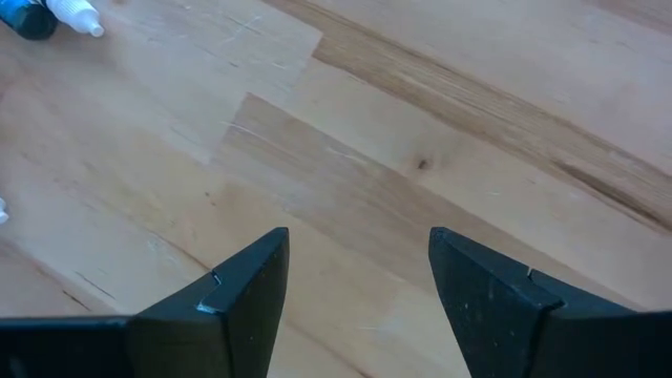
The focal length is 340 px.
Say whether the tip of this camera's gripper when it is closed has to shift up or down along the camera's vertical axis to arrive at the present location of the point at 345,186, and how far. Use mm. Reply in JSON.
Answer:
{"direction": "up", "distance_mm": 20}

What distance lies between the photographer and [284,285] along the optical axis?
0.098 metres

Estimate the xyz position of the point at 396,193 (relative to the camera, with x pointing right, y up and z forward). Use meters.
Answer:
(0.030, -0.002, 0.166)

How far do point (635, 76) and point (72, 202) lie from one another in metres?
0.287

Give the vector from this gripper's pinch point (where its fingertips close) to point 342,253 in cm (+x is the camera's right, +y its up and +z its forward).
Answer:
(-0.7, -1.3, 5.9)

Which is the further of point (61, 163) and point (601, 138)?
point (61, 163)

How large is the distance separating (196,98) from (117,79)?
0.046 m

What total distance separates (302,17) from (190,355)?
0.166 meters

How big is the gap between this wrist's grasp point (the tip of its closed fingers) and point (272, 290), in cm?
3.6

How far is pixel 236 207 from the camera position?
17.4 centimetres

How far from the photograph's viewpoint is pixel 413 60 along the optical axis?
166 mm

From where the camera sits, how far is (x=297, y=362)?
170 mm

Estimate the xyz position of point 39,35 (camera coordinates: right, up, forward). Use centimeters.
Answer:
(-15.6, 8.1, 17.9)

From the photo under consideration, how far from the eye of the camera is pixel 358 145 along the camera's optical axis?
168 millimetres

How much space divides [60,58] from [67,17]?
1.06 inches

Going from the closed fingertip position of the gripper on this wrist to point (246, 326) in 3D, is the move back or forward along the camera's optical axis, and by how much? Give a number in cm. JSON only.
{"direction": "back", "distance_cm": 4.2}

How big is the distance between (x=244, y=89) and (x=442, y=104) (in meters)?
0.099

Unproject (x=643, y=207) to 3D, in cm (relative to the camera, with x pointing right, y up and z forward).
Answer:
(14.2, -0.8, 15.6)

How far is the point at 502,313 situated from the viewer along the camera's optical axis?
0.230ft

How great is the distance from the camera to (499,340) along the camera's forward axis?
71 mm

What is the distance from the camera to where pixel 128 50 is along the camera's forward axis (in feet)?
0.590

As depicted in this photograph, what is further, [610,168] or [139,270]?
[139,270]

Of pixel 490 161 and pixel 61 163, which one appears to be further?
pixel 61 163

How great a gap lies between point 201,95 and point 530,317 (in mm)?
171

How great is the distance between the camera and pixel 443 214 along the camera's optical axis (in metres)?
0.164
